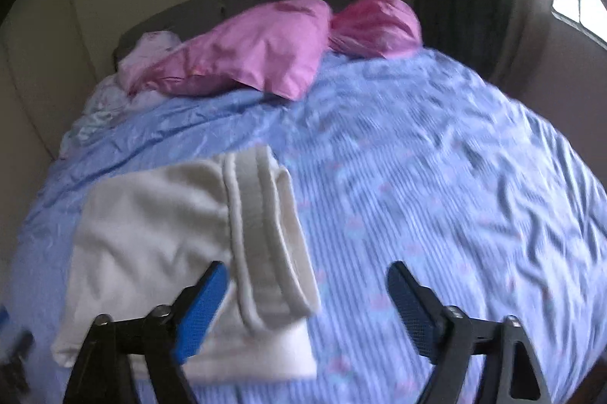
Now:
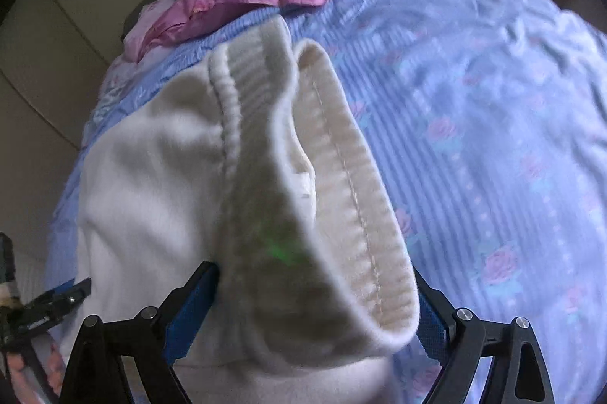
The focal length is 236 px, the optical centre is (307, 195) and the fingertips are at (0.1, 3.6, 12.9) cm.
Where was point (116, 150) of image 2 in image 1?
[137, 198]
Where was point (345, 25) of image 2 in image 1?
[309, 126]
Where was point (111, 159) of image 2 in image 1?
[131, 203]
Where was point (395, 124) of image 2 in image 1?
[325, 217]
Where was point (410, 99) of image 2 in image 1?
[338, 201]
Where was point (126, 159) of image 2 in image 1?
[147, 207]
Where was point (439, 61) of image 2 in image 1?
[367, 172]
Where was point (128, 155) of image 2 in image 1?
[148, 205]
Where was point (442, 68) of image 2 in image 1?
[367, 178]
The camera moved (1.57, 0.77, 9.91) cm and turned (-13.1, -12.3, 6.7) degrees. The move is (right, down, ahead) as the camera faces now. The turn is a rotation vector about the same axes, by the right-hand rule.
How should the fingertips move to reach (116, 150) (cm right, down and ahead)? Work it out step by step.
Match in image 1: (137, 198)
Lens distortion: too large to triangulate
Depth ≈ 14.1 cm
Right of the camera ≈ -15.4 cm
Down from the camera ≈ -3.7 cm
Offset = (right, down, depth) − fingertips = (-15.4, -3.7, 14.1) − (0.1, 3.6, 12.9) = (-15.5, -7.3, 1.2) cm
Between the fingers? no
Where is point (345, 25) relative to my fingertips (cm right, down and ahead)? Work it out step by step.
Match in image 1: (309, 126)
Lens distortion: too large to triangulate
Depth ≈ 22.0 cm
Right of the camera ≈ 4.4 cm
Down from the camera ≈ -20.0 cm
Offset = (right, down, depth) − fingertips = (4.4, -20.0, 22.0) − (0.1, 3.6, 12.9) = (4.3, -23.6, 9.1) cm
Between the fingers? no
